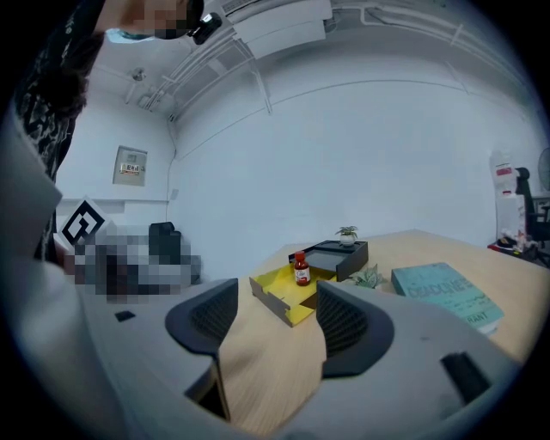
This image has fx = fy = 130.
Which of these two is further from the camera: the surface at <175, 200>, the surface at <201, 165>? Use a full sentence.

For the surface at <175, 200> versus the surface at <201, 165>, the deeper object is the surface at <175, 200>.

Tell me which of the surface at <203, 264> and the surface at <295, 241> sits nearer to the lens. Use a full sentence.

Comparing the surface at <203, 264> and the surface at <295, 241>, the smaller distance from the camera belongs to the surface at <295, 241>.

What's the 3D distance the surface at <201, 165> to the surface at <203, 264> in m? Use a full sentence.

The vector from the surface at <201, 165> to the surface at <203, 264> has a length of 1.34 metres.

